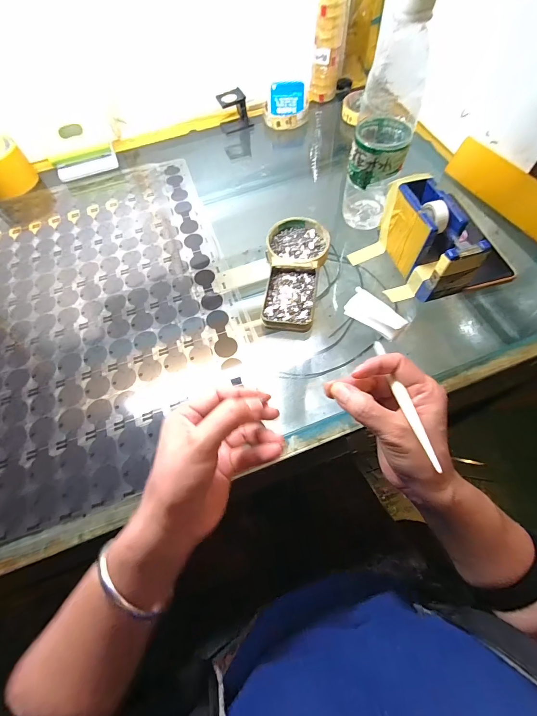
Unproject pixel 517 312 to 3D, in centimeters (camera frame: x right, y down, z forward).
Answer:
(43.5, -8.0, 55.7)

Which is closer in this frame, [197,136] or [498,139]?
[498,139]

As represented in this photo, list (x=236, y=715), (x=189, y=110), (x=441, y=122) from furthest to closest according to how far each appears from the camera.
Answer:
(x=189, y=110), (x=441, y=122), (x=236, y=715)

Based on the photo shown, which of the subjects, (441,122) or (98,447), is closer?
(98,447)

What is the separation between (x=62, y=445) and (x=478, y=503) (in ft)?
1.26

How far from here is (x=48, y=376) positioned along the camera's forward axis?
1.196 feet

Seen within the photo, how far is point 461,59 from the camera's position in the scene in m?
0.46

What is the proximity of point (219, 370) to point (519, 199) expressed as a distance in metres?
0.46

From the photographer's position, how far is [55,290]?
428mm

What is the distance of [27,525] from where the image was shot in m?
0.30

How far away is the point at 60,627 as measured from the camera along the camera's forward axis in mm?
208

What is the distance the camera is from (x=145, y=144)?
614 mm

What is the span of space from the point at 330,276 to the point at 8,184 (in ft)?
1.89

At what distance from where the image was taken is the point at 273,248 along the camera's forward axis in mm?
432

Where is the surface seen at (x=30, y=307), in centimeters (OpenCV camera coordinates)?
(-31.1, -6.6, 41.5)

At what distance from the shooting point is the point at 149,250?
45.2 centimetres

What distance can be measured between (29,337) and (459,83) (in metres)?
0.70

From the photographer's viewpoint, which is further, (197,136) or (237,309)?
(197,136)

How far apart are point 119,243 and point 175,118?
329mm

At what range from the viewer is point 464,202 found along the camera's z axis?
532 mm

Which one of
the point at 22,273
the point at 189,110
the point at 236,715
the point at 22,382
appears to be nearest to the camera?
the point at 236,715

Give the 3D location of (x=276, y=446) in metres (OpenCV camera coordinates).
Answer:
(0.006, 0.063, 0.225)

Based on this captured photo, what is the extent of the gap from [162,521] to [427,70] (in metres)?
0.71
